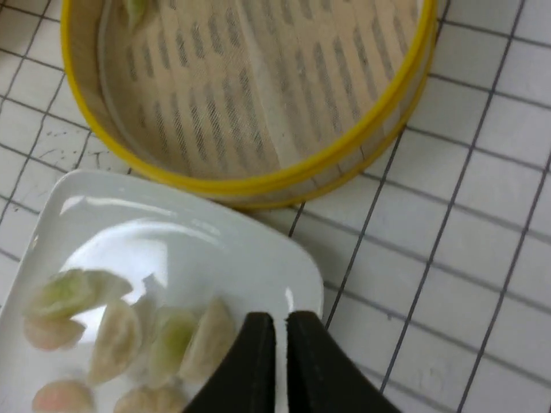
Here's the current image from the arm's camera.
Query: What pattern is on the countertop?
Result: White square tiles with dark lines
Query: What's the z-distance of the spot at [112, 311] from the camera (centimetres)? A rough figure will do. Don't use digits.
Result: Thirty-seven centimetres
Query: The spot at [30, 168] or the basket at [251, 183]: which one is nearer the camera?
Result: The basket at [251, 183]
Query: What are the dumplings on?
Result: Most of the dumplings are on a white plate.
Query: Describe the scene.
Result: A round container with a yellow rim and a slatted base sits on a white tiled surface, with a small green item inside it near the top edge. Next to it is a white plate holding several pale and greenish dumplings. Dark gripper fingers reach in from the bottom of the view.
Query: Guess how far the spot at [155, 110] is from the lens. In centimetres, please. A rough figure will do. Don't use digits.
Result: Thirty-nine centimetres
